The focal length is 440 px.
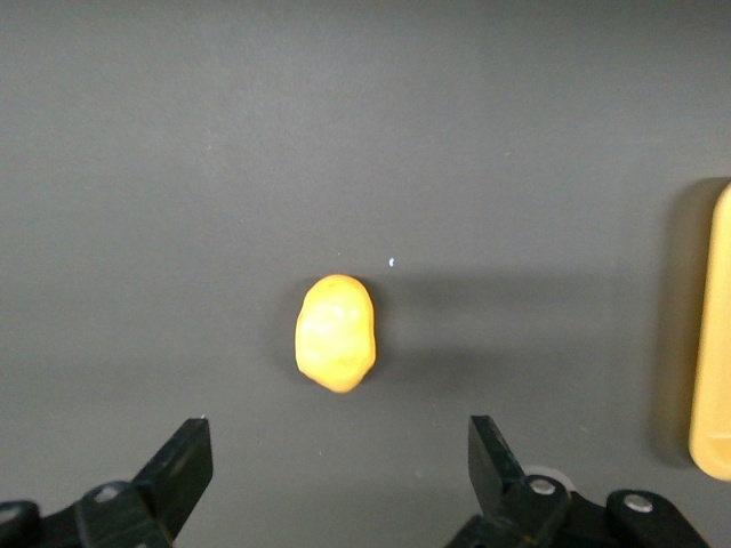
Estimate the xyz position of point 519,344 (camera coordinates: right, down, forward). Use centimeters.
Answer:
(13.0, 5.7, 38.2)

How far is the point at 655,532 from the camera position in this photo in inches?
3.47

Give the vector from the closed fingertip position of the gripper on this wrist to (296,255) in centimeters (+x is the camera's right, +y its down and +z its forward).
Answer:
(-5.0, -8.2, 20.1)

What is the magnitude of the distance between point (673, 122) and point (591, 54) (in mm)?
87

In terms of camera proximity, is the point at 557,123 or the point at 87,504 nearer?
the point at 87,504

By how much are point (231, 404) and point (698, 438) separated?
402mm

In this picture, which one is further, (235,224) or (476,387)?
(476,387)

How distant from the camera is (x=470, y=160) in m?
0.353

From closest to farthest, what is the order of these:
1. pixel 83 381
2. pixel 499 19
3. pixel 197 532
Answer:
pixel 499 19 → pixel 83 381 → pixel 197 532

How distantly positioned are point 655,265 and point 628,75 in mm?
155

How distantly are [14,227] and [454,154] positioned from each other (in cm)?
36.1

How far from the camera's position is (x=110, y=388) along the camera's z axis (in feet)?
1.264

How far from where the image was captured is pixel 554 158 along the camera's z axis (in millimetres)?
353

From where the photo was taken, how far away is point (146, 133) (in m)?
0.345

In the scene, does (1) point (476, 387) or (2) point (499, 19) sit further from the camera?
(1) point (476, 387)

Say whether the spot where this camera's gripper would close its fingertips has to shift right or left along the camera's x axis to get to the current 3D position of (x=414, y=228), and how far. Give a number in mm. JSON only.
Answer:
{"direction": "right", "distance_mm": 47}

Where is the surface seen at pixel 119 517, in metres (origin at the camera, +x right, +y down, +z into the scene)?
(-0.054, 0.051, 0.094)

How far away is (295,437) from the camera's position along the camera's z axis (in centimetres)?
39.7

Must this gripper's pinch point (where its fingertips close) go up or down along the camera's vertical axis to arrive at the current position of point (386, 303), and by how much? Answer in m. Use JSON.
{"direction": "up", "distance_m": 0.042}

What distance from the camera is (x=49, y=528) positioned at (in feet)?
0.329

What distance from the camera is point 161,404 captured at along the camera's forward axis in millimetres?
389

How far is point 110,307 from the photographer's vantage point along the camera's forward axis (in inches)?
14.62

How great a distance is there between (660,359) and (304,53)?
39.4 centimetres

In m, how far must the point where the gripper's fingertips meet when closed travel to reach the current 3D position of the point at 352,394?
0.229

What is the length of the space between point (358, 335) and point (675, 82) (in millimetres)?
316

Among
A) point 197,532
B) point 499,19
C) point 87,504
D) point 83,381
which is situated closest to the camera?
point 87,504

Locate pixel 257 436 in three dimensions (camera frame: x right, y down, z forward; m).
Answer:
(-0.100, 0.142, 0.396)
